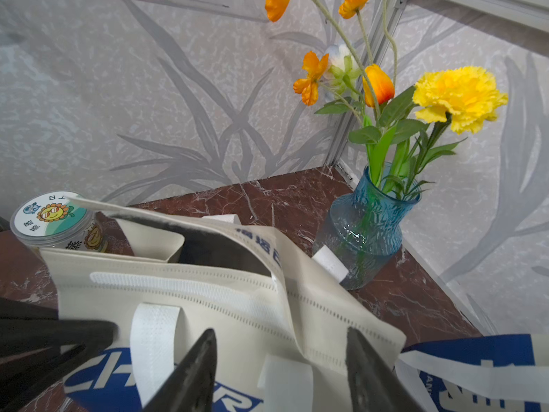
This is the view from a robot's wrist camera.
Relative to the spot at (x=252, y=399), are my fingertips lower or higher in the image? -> Higher.
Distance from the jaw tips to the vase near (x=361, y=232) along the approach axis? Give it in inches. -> 9.4 in.
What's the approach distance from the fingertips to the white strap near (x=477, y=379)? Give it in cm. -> 5.3 cm.
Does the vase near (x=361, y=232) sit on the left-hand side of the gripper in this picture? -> No.
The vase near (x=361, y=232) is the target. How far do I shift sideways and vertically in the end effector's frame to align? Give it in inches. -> 4.7 in right and 4.2 in down.
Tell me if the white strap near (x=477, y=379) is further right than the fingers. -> Yes.
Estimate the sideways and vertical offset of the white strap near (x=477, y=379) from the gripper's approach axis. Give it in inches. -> 6.4 in right and 4.8 in down.
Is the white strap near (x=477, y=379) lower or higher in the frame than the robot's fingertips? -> Lower.
